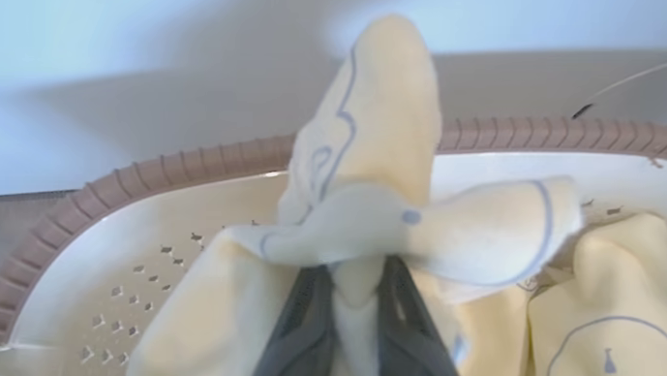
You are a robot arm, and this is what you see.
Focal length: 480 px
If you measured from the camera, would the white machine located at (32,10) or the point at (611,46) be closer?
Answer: white machine located at (32,10)
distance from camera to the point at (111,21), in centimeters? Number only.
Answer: 16.6
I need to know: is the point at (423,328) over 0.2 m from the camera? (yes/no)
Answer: no
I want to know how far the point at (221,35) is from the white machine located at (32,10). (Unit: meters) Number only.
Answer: 0.060
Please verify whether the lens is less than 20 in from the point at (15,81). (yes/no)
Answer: yes
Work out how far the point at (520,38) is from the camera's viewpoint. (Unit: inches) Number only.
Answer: 7.5
